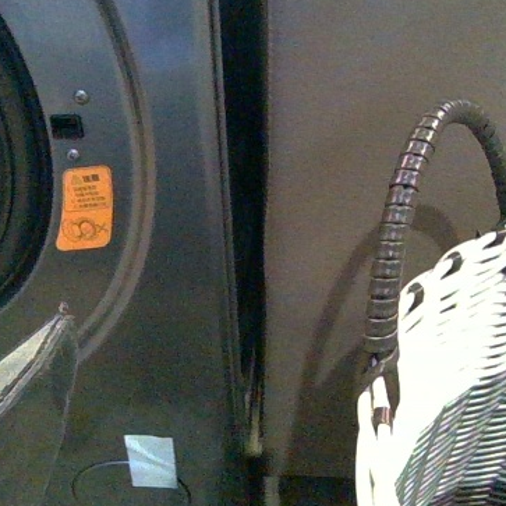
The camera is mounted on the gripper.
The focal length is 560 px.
How far vertically does the woven basket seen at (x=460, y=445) sit from the gripper's forward line, in the gripper's own frame?
a. 27 cm up b. 27 cm down

b

Which horizontal and vertical shift centers the end effector on the dark handle?
a. 4 cm to the right, 8 cm down b. 4 cm to the left, 8 cm up c. 4 cm to the right, 8 cm up d. 4 cm to the left, 8 cm down

a

The orange sticker closer than 50 cm to the fingertips?
a. No b. Yes

b

Q: lateral offset of the woven basket from the end effector's fingertips.
a. 14 cm to the left b. 14 cm to the right

b

How far is the washing machine seen at (x=14, y=131) from my fingertips?
a. 28 cm b. 54 cm c. 104 cm

a

Along the tool's pointing axis, how far past the tip is the dark handle?
a. 8 cm b. 17 cm

a

